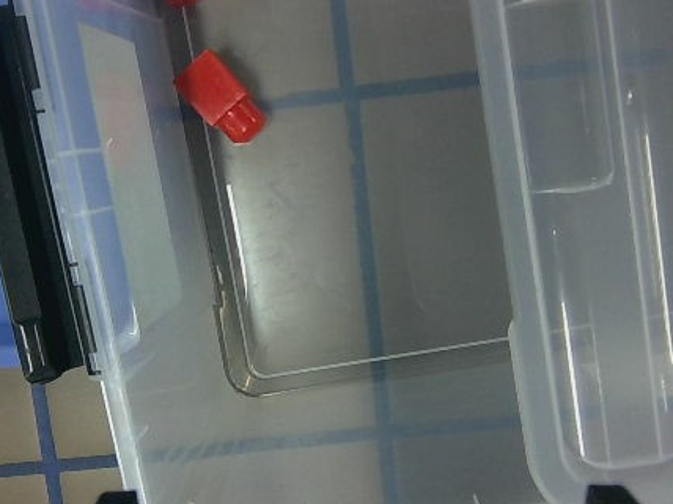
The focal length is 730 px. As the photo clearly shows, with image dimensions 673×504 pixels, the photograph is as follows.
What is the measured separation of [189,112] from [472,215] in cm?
19.8

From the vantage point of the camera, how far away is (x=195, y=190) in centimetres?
47.7

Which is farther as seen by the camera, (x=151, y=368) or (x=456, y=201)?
(x=456, y=201)

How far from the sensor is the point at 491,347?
1.636ft

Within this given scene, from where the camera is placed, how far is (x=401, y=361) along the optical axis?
499 mm

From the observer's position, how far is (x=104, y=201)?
0.33 m

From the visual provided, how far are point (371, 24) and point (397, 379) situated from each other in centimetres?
23.6

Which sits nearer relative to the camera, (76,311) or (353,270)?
(76,311)

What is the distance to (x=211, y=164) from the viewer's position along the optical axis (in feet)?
1.56

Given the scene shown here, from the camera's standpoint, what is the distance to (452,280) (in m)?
0.49

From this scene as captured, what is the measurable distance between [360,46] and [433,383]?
230 mm

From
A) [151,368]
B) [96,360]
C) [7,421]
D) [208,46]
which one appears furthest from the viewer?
[7,421]

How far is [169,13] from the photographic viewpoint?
1.503 feet

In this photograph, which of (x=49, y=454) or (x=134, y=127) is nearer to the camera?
(x=134, y=127)

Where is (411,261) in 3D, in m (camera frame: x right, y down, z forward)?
(0.050, 0.006, 0.489)

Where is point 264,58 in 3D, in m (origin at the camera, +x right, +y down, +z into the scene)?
(-0.046, -0.125, 0.467)

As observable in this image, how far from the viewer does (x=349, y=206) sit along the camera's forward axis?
48.3 cm

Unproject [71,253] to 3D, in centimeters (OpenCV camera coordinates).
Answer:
(-11.9, 0.1, 32.3)

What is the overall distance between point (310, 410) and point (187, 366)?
11.6 centimetres

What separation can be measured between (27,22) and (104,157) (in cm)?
6.7

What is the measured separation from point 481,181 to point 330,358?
0.16m

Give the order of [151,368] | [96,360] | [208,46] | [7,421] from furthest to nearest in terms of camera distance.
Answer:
[7,421] > [208,46] > [151,368] > [96,360]

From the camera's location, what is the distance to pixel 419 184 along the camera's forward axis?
48.2 centimetres
